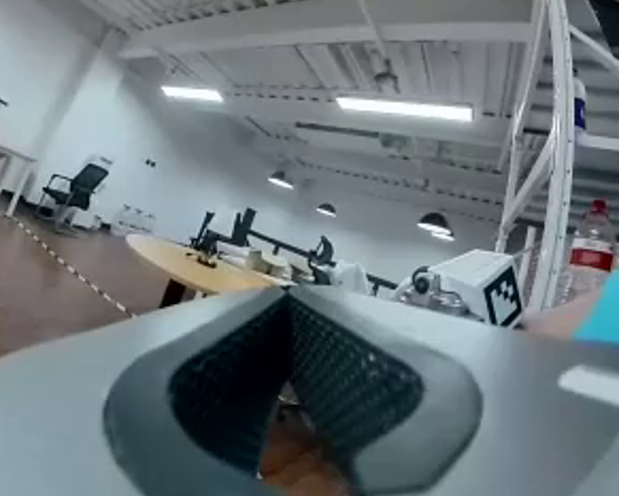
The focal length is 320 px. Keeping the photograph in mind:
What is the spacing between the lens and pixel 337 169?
4983 mm

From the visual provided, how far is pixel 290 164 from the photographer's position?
16.226ft

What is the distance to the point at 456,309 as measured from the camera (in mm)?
311

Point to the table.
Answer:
[198, 267]

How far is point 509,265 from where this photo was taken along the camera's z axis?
0.997 ft
